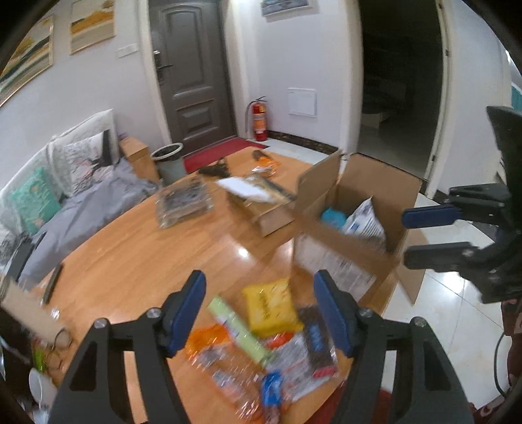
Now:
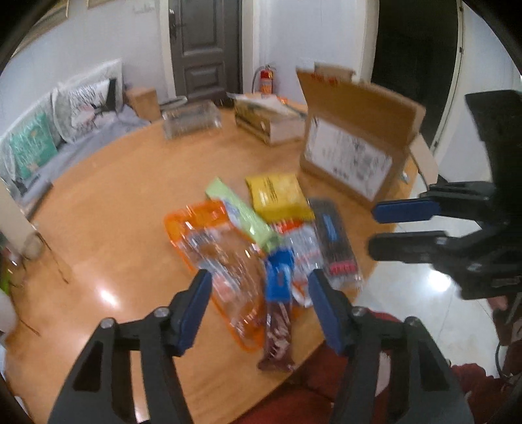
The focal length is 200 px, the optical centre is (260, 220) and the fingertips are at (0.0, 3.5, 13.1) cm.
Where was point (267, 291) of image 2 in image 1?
[263, 399]
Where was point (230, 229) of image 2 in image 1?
[232, 347]
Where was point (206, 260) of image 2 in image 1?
[215, 372]
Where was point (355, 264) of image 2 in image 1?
[334, 368]
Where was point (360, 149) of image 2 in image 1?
[346, 267]
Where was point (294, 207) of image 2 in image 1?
[285, 323]
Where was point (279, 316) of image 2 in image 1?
[273, 413]
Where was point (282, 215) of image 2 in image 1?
[275, 331]
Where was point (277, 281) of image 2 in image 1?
[269, 393]
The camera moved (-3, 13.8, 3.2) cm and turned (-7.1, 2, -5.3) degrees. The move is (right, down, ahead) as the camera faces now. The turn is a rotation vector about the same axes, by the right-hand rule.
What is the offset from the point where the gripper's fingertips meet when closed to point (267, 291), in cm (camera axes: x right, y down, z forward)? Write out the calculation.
Same point in image 1: (263, 399)
Lens distortion: too large to triangulate
Depth ≈ 17.4 cm
Right of the camera ≈ 0.7 cm
Down from the camera ≈ 6.4 cm
From the fingertips = (right, down, depth) - fingertips = (0.7, 6.4, 17.4) - (0.0, 3.5, 13.1) = (0.7, 2.9, 4.3) cm
Is that point where the fingertips would close? no
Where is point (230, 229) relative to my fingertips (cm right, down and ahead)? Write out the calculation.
Same point in image 1: (232, 347)
Lens distortion: too large to triangulate
Depth ≈ 23.6 cm
Right of the camera = (x - centre x) · depth / focal length = (230 - 260) · 23.6 / 200 = -3.5 cm
Down from the camera = (y - centre y) · depth / focal length = (229 - 220) · 23.6 / 200 = 1.1 cm
From the fingertips = (right, down, depth) - fingertips = (-3.5, 1.1, 23.6) - (0.0, 3.5, 13.1) = (-3.5, -2.4, 10.5) cm
Is that point where the fingertips would close? no
